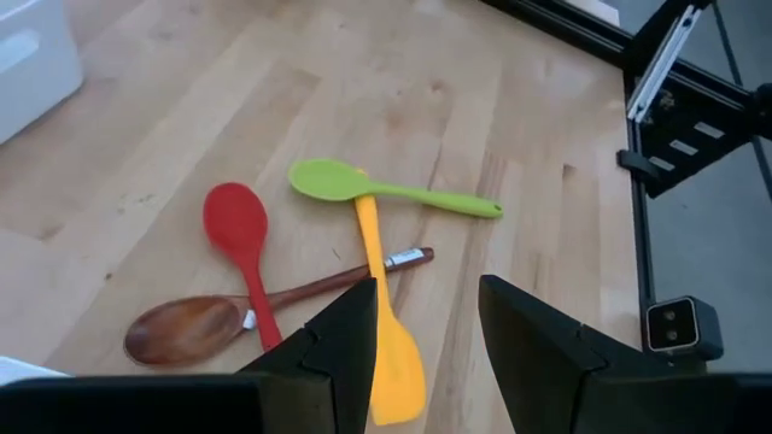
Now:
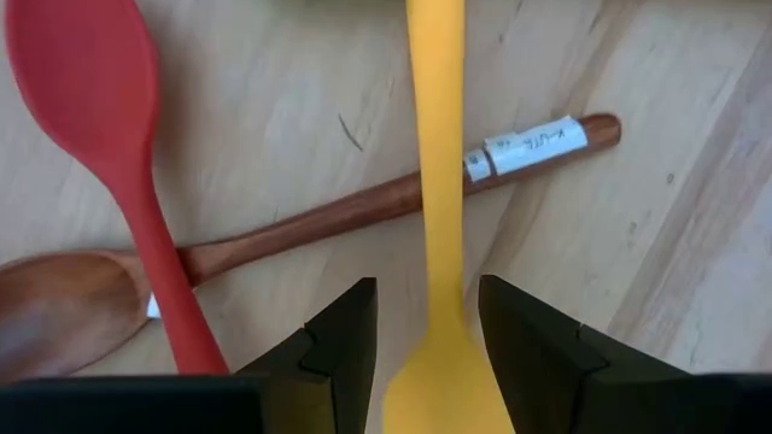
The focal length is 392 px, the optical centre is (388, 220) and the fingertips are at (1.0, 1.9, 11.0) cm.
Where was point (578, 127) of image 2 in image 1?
[419, 250]
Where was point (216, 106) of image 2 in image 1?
[279, 242]
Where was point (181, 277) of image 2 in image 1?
[267, 306]
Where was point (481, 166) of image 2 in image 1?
[389, 262]
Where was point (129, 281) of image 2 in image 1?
[235, 309]
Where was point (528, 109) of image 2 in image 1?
[401, 246]
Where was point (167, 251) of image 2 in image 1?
[261, 292]
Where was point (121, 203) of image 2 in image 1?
[244, 271]
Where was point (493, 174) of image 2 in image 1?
[393, 264]
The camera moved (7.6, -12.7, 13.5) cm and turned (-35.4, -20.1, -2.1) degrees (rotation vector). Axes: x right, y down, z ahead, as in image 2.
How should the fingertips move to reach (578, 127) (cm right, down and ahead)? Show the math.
Same point in image 1: (419, 250)
Lens distortion: small
Corrected for the turn = (419, 250) rotated by (35.4, 20.1, 2.1) degrees = (596, -26)
Parallax in y = -26 - 127 = -153 px
Pixels from centre = -26 - 220 = -246 px
Depth = (focal length * move down - pixels from centre * move ahead) / parallax = (392 * (-12.7) - (-246) * 13.5) / (-153) = (-4978.4 - (-3321)) / (-153) = -1657.4 / (-153) = 10.8 cm
Right of the camera = (x - centre x) * depth / focal length = (578 - 388) * 10.8 / 392 = 5.2 cm
Down from the camera = (y - centre y) * depth / focal length = (127 - 220) * 10.8 / 392 = -2.6 cm
Offset = (right, down, depth) - fingertips = (5.2, -2.6, 10.8) - (1.0, 1.9, 11.0) = (4.2, -4.5, -0.2) cm
Between the fingers? no
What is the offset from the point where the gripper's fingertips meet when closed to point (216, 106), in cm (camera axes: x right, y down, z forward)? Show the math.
Same point in image 1: (279, 242)
Lens distortion: small
Corrected for the turn = (279, 242) rotated by (35.4, 20.1, 2.1) degrees = (422, -27)
Parallax in x = 422 - 216 = 206 px
Pixels from centre = 422 - 388 = 34 px
Depth = (focal length * move right - pixels from centre * move ahead) / parallax = (392 * 7.6 - 34 * 13.5) / 206 = (2979.2 - 459) / 206 = 2520.2 / 206 = 12.2 cm
Right of the camera = (x - centre x) * depth / focal length = (216 - 388) * 12.2 / 392 = -5.4 cm
Down from the camera = (y - centre y) * depth / focal length = (106 - 220) * 12.2 / 392 = -3.5 cm
Offset = (right, down, depth) - fingertips = (-5.4, -3.5, 12.2) - (1.0, 1.9, 11.0) = (-6.4, -5.4, 1.2) cm
Between the fingers? no
